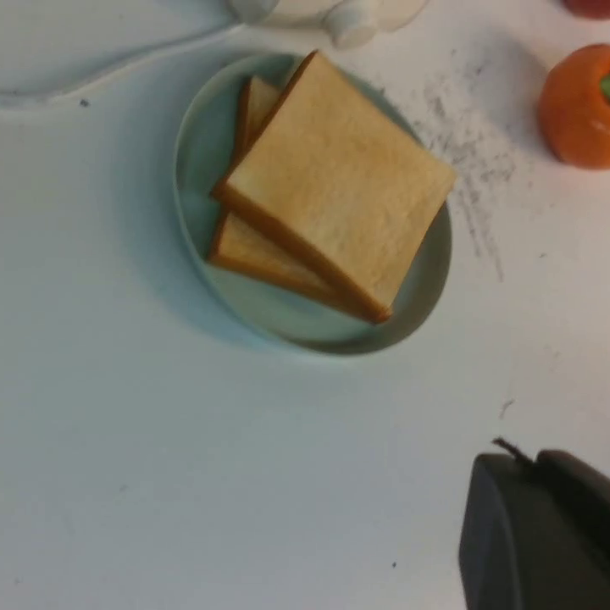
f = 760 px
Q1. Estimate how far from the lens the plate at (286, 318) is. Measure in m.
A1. 0.423 m

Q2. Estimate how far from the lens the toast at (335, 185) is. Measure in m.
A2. 0.423 m

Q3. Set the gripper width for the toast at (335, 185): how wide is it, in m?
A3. 0.112 m

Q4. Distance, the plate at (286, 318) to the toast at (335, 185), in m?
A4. 0.079 m

